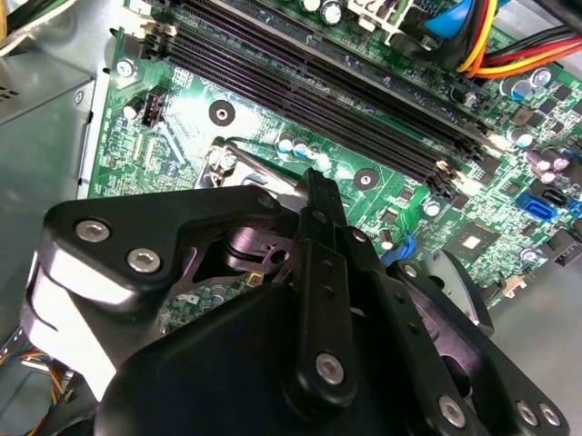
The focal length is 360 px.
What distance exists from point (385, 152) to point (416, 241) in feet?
0.197

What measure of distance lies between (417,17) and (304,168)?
7.9cm

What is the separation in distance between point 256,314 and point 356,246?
52 mm

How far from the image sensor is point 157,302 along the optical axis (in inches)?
2.78

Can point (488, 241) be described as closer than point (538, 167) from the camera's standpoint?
No

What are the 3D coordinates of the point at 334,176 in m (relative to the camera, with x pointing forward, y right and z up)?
(0.177, 0.022, 0.019)

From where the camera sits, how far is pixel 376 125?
0.518 feet

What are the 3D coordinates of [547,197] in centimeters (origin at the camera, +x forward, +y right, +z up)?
(17.0, 12.3, 0.9)

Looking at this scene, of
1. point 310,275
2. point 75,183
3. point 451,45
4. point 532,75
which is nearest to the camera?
point 310,275

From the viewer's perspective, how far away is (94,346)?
0.210 feet

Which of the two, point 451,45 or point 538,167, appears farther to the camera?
point 538,167

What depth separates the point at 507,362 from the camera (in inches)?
3.72

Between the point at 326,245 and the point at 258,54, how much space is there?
8.8cm

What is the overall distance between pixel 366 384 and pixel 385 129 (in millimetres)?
115

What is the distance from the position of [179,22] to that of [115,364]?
0.416 ft

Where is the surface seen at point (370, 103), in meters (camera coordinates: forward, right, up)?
(0.153, 0.034, 0.048)

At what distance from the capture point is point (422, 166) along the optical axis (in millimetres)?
167

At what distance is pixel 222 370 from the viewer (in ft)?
0.202

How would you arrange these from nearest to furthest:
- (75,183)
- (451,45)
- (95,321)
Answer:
(95,321) → (451,45) → (75,183)

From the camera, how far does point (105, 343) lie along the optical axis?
6.3 centimetres

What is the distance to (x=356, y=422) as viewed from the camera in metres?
0.064

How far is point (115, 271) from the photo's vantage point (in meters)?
0.065

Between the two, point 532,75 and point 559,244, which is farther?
point 559,244
